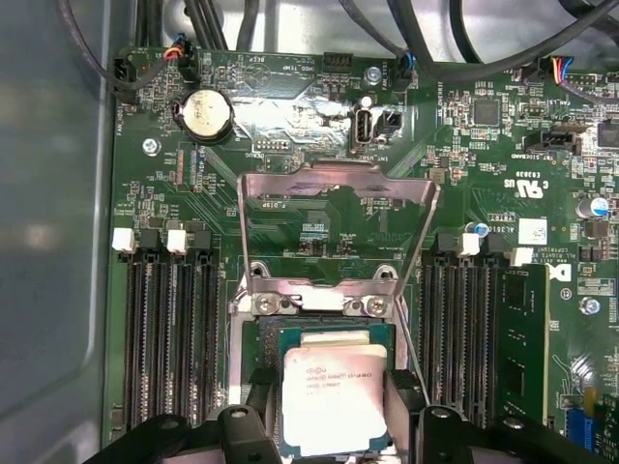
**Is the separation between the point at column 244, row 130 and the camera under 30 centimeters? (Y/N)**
Y

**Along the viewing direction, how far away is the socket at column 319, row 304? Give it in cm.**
It's 16.1 centimeters away.

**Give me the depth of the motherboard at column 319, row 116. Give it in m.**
Around 0.169 meters.

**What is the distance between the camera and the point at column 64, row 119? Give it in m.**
Maybe 0.135 meters.

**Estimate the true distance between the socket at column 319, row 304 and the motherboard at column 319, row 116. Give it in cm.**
Around 8.2 centimeters, point to point.

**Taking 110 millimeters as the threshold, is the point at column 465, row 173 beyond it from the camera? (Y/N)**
Y

